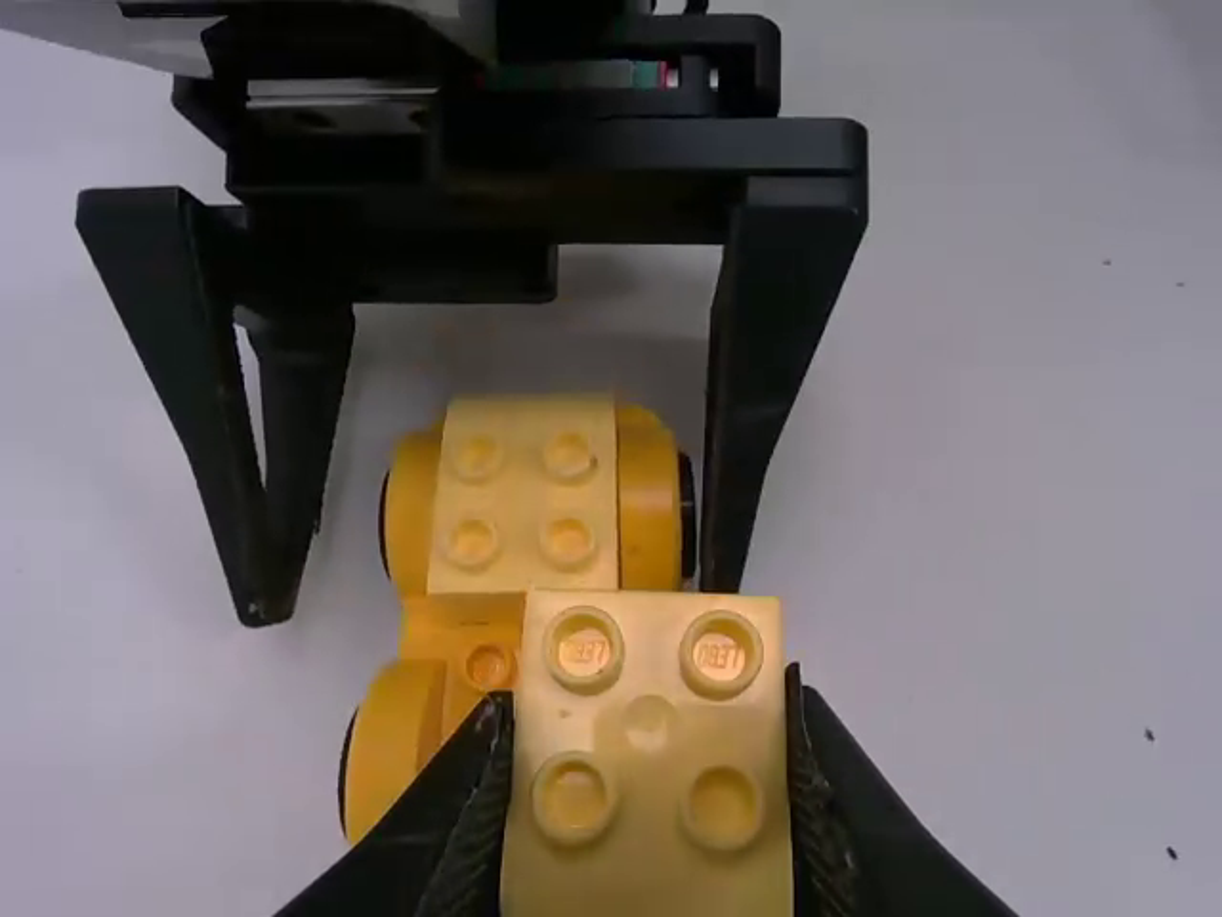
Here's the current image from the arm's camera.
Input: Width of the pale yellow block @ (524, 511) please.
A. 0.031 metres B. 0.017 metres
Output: A
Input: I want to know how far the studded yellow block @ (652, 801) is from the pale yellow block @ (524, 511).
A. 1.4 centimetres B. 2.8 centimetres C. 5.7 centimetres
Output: C
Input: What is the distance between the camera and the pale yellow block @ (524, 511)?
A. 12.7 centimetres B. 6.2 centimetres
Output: A
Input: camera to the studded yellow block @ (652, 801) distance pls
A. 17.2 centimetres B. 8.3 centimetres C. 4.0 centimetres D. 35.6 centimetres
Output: B
